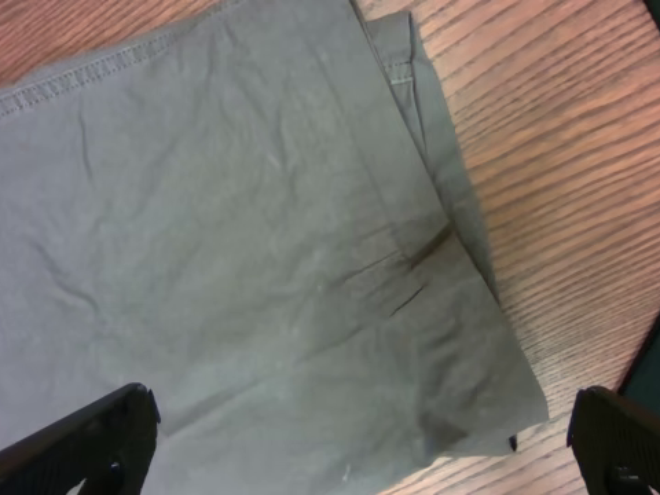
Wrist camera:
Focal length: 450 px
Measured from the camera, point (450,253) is 24.8 cm away.
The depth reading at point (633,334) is 24.5 cm.
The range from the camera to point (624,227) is 23.3 cm.
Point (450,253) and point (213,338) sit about 14.9 cm from each other.
